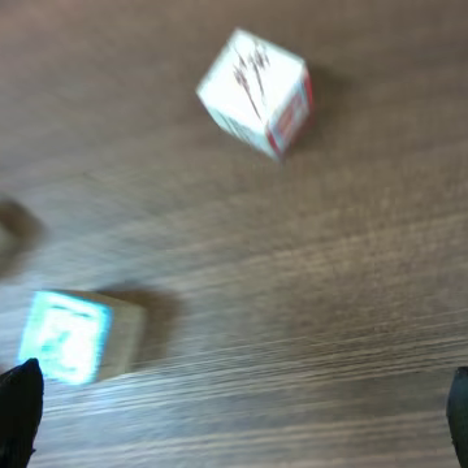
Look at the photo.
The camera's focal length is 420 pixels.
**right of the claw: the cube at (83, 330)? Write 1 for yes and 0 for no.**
0

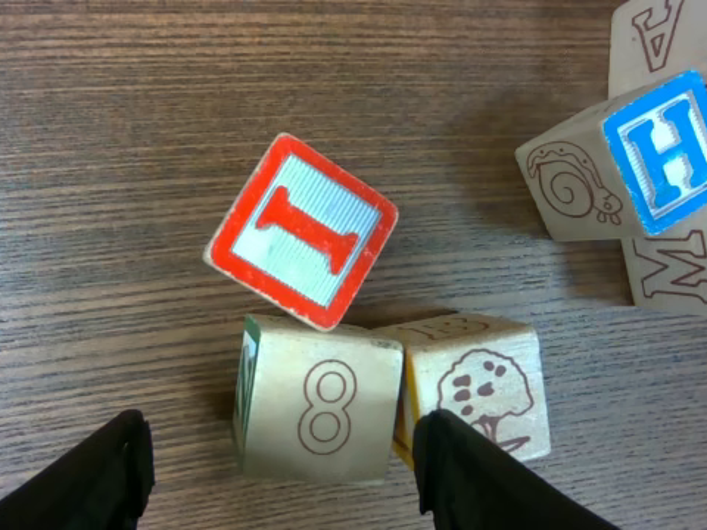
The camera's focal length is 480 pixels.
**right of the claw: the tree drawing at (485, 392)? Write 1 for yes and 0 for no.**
1

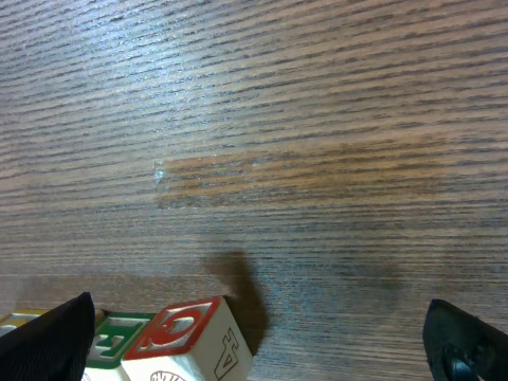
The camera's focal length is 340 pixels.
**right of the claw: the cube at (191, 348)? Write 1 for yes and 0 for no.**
0

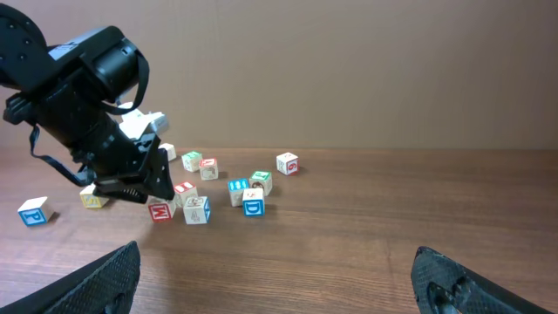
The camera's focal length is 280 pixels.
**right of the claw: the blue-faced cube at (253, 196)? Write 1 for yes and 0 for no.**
0

